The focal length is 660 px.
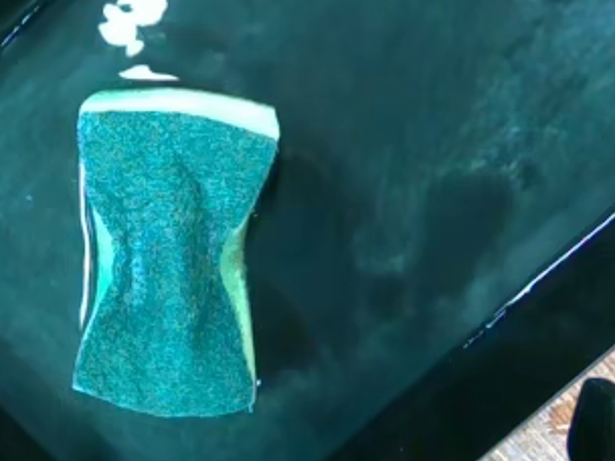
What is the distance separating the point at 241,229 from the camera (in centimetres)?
17.8

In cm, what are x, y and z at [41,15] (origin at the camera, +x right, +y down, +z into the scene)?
(-8.1, -6.5, 18.8)

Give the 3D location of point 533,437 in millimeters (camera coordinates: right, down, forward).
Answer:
(78, 72, 241)

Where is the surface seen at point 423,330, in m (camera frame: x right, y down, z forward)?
(0.038, 0.033, 0.224)

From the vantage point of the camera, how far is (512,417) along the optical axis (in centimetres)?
19.4

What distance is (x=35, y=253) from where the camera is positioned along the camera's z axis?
20.3 centimetres

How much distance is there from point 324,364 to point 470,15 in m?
0.121

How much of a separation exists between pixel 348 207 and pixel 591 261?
79mm

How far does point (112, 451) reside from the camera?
8.64 inches

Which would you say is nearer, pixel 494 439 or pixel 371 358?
pixel 494 439

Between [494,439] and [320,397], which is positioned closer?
[494,439]

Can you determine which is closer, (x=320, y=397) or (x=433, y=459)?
(x=433, y=459)

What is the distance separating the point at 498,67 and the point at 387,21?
38 mm

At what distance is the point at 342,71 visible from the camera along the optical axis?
0.204 meters

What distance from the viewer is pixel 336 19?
20.0 cm

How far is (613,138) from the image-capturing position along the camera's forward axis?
0.717 ft

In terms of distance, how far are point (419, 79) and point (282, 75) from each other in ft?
0.142

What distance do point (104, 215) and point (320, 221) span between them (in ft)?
0.235

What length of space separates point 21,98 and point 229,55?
0.215 feet

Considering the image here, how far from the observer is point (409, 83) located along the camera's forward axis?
0.679ft

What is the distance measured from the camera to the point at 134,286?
6.84 inches
